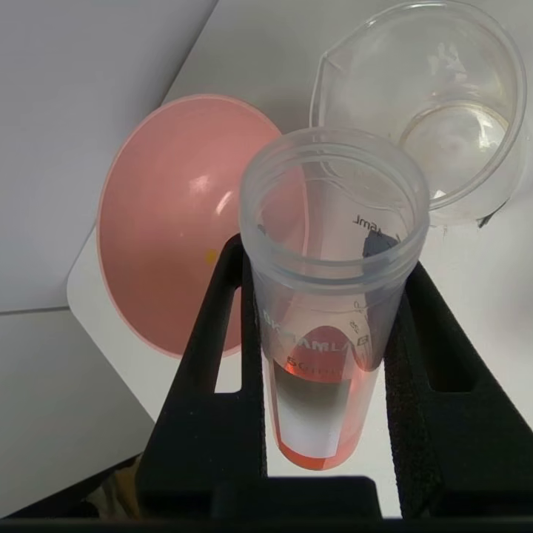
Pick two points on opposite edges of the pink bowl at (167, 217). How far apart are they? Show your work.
Actual size ≈ 14.4 cm
Edge pixels: (121, 315), (221, 96)
Size in pixels = √((221 - 121)² + (315 - 96)²) = 241 px
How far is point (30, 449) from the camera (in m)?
0.584
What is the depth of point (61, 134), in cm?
33.1
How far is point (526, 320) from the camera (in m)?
0.255
